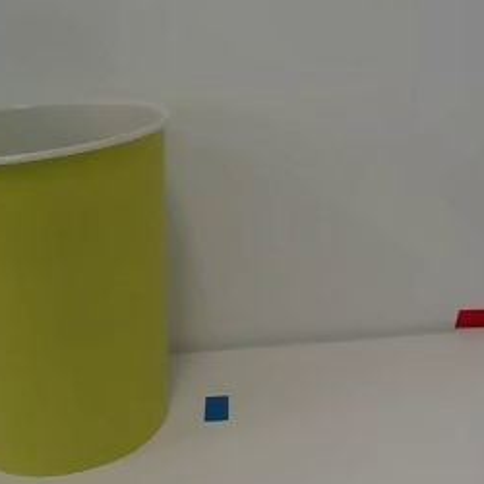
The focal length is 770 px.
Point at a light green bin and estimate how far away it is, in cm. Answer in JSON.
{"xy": [39, 291], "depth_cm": 46.5}
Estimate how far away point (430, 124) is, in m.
0.624
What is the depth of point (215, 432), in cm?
57.1
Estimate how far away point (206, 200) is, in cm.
64.6
